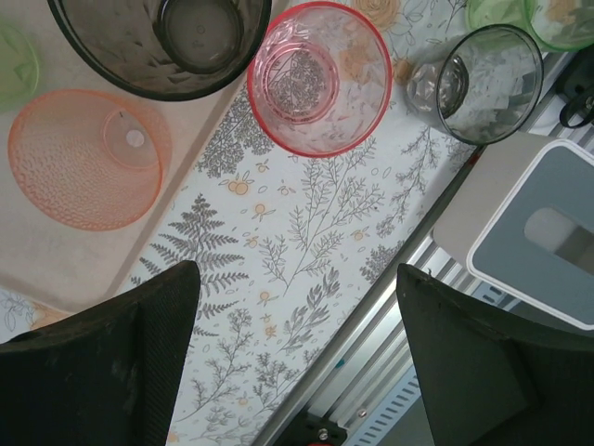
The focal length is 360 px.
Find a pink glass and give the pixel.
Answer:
(320,78)

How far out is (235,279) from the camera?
343mm

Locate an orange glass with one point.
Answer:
(87, 158)

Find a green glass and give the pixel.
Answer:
(548, 19)

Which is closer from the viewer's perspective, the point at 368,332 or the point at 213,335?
the point at 213,335

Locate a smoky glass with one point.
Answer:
(484,84)

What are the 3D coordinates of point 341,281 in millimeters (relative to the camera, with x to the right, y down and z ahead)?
(47, 56, 359)

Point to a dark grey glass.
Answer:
[158,41]

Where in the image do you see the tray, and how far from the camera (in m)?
(56, 250), 0.306 m

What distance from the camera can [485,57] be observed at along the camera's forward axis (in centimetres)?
26.9

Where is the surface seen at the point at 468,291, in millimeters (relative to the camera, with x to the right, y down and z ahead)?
(187, 72, 386)

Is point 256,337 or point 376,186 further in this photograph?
point 256,337

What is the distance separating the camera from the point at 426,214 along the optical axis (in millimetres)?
348

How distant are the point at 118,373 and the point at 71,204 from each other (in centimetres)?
25.9

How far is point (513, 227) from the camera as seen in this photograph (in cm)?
28.8

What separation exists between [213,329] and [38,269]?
0.531 ft

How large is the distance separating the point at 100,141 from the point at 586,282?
0.428 metres

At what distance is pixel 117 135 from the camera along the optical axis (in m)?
0.280

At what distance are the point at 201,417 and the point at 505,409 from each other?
1.313 feet

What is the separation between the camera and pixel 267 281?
1.142ft

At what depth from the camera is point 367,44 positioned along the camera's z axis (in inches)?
8.41

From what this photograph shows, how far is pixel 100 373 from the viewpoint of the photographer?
2.98 inches

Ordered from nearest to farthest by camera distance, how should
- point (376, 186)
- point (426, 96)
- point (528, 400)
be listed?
1. point (528, 400)
2. point (426, 96)
3. point (376, 186)
